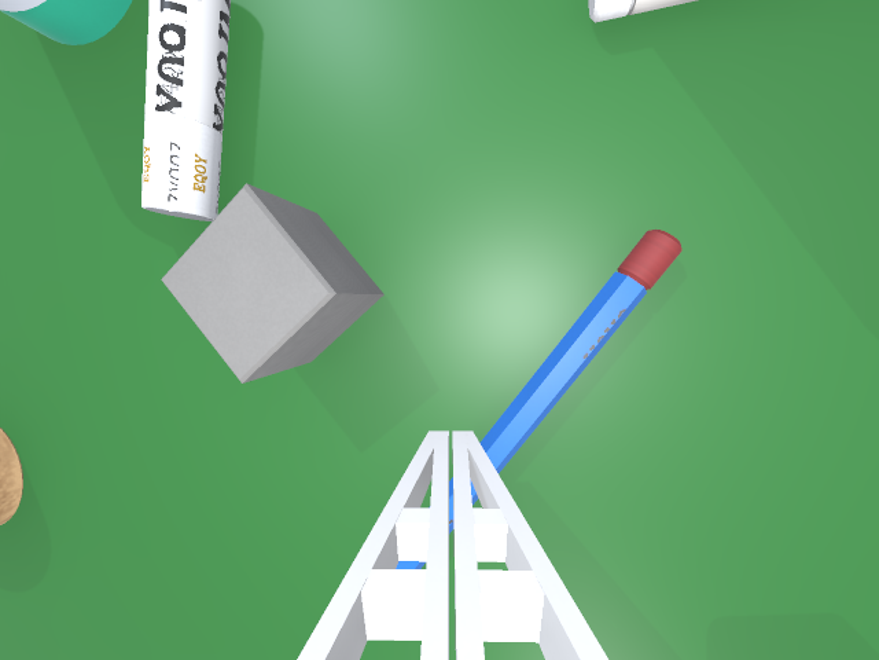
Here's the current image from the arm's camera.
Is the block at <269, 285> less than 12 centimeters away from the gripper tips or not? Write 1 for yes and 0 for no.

1

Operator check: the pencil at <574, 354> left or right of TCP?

right

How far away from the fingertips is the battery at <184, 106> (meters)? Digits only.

0.110

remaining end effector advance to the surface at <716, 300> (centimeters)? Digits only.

2.1

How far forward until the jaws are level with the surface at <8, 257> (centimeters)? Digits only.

6.3

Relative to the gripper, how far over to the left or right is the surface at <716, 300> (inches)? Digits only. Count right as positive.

2.6

